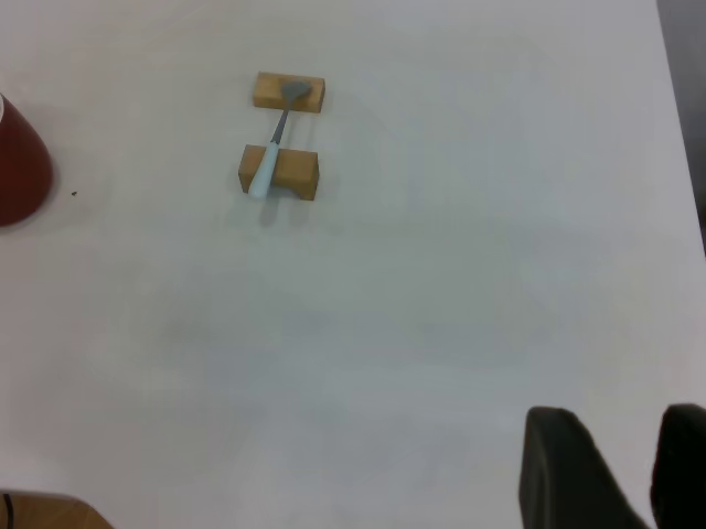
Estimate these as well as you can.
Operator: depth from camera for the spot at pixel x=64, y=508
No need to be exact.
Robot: Along the camera's viewing axis, the spot at pixel x=64, y=508 is 449 millimetres out.
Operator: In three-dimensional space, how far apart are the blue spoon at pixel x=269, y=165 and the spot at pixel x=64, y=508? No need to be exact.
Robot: distance from the blue spoon at pixel x=269, y=165 to the spot at pixel x=64, y=508 is roughly 290 millimetres
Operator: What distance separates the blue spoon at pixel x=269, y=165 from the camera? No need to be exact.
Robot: The picture puts the blue spoon at pixel x=269, y=165 at a depth of 546 millimetres.
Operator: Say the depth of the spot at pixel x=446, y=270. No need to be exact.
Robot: Measured from the camera, the spot at pixel x=446, y=270 is 533 millimetres away.
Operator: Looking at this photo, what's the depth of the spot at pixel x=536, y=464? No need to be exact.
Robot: Measured from the camera, the spot at pixel x=536, y=464 is 108 millimetres away.
